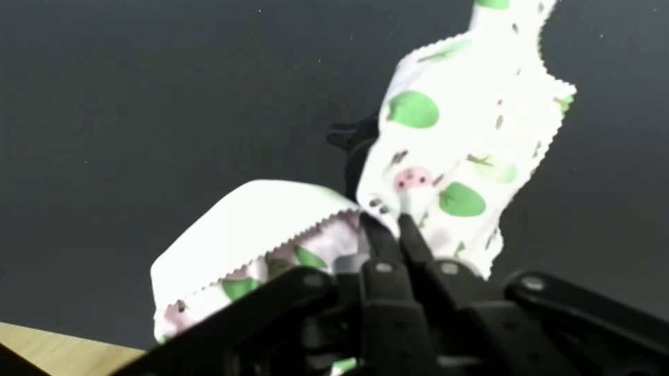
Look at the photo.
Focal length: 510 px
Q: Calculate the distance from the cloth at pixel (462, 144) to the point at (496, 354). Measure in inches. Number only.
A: 4
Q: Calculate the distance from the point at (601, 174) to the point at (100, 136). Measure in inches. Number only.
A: 16
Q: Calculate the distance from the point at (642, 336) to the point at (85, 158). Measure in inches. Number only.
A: 17
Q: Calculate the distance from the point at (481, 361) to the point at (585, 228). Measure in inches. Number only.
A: 15
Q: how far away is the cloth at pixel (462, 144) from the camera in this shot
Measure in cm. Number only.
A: 18
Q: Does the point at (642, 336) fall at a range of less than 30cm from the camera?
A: yes
